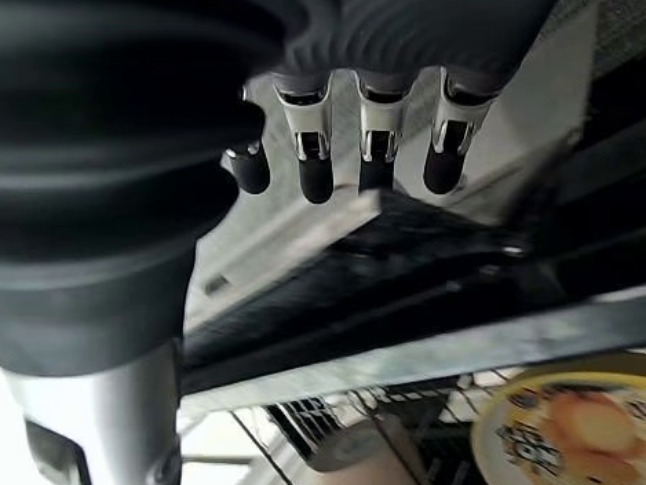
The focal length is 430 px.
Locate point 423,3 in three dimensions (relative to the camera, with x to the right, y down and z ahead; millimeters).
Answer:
(16, -39, 70)

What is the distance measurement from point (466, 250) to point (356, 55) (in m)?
0.065

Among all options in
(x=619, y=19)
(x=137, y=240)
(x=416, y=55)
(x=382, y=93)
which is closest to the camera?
(x=137, y=240)

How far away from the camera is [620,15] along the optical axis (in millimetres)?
507

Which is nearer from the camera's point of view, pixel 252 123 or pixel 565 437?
pixel 252 123

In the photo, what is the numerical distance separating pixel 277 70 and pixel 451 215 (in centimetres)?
6.2

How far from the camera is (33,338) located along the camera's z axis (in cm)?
6.8

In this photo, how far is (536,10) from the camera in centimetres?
7.2

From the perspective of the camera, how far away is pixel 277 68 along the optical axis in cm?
7.8

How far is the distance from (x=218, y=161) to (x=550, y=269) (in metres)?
0.084

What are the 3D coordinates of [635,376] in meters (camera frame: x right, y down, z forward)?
(0.167, 0.072, 0.221)

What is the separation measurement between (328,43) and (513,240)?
7.6cm

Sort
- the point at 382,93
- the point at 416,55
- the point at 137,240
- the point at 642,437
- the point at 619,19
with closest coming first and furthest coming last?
1. the point at 137,240
2. the point at 416,55
3. the point at 382,93
4. the point at 642,437
5. the point at 619,19

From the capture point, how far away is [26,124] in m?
0.047

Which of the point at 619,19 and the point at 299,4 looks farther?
the point at 619,19

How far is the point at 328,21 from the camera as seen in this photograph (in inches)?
2.72

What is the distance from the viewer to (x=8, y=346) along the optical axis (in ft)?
0.231

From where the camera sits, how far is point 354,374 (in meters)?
0.151

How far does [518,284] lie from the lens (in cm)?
10.9

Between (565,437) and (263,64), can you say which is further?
(565,437)

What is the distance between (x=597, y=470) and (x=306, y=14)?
0.344 metres

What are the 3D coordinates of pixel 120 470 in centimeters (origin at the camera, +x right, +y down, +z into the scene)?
(-4.5, 5.1, 9.9)

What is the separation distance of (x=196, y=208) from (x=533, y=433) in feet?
1.043
